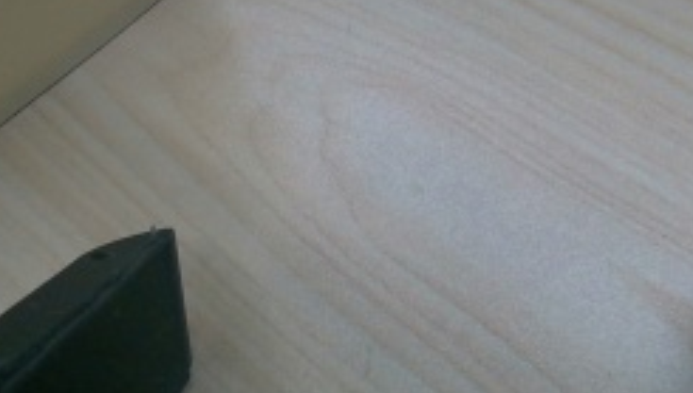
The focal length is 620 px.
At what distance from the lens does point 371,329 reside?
11.0 cm

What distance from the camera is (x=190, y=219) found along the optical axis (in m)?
0.126

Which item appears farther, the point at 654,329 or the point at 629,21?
the point at 629,21

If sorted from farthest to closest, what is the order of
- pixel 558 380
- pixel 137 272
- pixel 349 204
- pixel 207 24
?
1. pixel 207 24
2. pixel 349 204
3. pixel 558 380
4. pixel 137 272

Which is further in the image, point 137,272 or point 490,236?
point 490,236

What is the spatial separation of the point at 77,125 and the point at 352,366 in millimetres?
81

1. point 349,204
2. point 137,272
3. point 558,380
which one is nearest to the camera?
point 137,272

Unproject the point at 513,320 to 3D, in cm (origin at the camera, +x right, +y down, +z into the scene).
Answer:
(3.0, 2.2, 10.7)

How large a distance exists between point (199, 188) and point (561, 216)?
2.85 inches

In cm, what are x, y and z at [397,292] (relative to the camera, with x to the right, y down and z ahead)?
(1.0, 1.8, 11.2)

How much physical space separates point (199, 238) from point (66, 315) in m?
0.057

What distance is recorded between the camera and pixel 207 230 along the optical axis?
12.5 centimetres

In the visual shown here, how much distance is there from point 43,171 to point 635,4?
0.134 meters

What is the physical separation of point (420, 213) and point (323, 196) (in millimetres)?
20

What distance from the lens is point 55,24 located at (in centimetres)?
13.8

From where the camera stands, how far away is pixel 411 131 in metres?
0.128

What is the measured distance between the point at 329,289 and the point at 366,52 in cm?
5.6

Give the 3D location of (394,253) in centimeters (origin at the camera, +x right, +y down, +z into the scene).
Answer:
(0.9, 1.1, 11.6)

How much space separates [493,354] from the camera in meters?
0.104

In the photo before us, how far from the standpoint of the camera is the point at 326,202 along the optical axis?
0.123m

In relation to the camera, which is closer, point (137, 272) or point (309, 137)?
point (137, 272)

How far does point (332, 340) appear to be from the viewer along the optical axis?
110mm

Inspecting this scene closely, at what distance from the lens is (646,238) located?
10.9 centimetres
